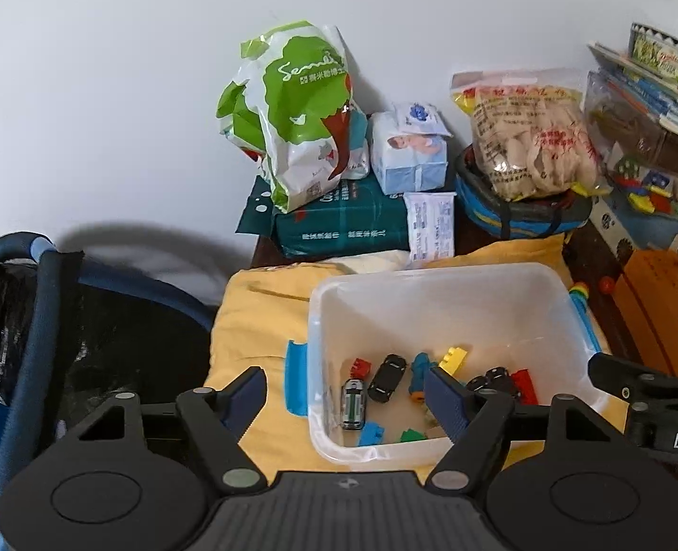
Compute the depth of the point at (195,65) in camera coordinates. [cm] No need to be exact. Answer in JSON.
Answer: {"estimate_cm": 54}
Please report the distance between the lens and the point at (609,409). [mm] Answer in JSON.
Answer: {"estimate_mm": 344}
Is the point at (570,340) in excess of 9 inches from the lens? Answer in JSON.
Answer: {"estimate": true}
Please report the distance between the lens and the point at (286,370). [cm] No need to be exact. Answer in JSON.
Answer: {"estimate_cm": 33}
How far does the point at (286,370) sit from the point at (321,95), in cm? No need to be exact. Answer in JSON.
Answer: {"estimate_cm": 39}
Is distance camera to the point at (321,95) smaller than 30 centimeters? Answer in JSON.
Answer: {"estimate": false}
